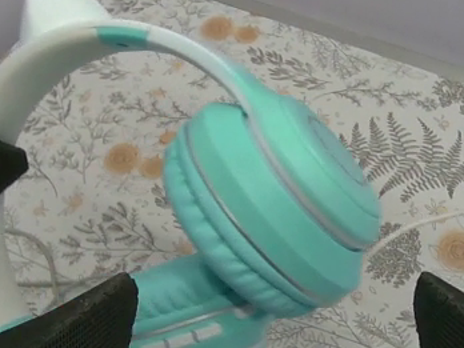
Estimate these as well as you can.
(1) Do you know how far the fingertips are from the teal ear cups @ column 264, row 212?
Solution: Looks like 3.2 centimetres.
